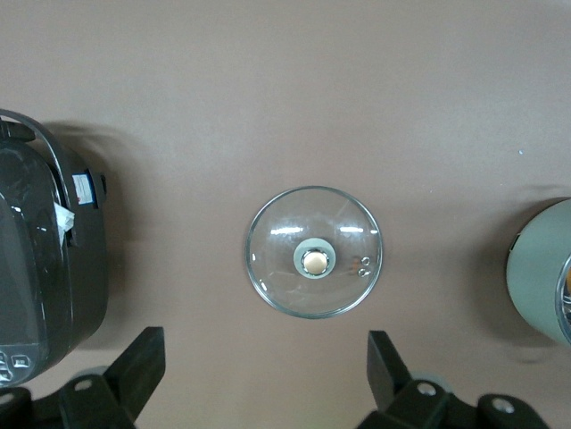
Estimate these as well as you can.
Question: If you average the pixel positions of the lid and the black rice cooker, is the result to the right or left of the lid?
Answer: left

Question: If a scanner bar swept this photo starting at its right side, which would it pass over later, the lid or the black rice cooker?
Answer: the black rice cooker

